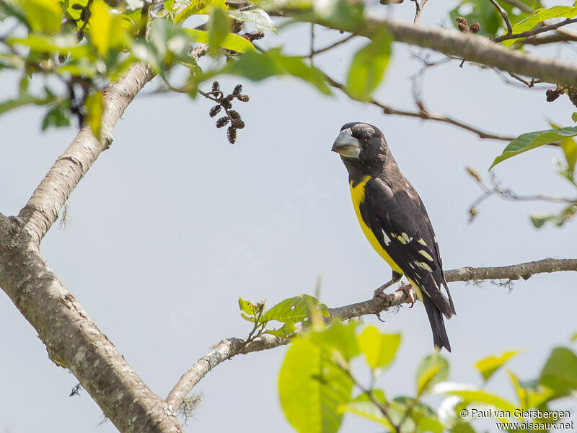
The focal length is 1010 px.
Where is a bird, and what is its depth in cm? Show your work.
Position in the image: (394, 221)
Endpoints: (349, 124), (448, 349)
Span in the image = sqrt((448 - 349)^2 + (349 - 124)^2) = 246 px
True span ≈ 20.0 cm
Depth = focal length * true span / span in the image = 1010 * 20.0 / 246 = 82.1 cm
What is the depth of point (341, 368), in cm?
32.2
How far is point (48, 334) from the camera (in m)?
0.443
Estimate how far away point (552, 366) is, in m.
0.330
